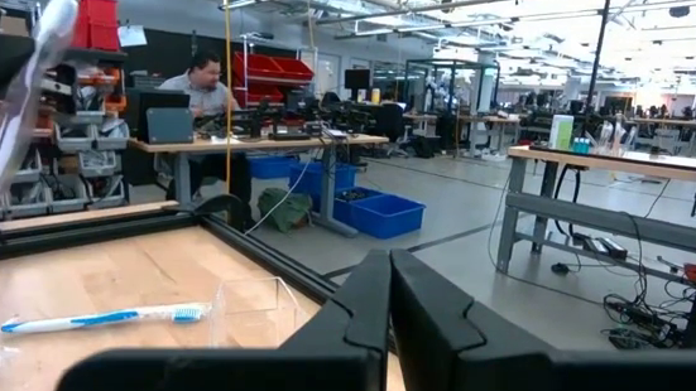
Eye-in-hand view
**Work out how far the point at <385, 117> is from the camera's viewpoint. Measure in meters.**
3.736 meters

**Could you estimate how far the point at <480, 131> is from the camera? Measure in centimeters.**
575.2 centimeters

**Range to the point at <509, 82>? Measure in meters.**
5.530 meters

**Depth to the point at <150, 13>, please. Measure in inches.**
181.6 inches

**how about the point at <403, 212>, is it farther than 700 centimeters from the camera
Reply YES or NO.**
NO

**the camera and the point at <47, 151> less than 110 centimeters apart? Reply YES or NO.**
NO

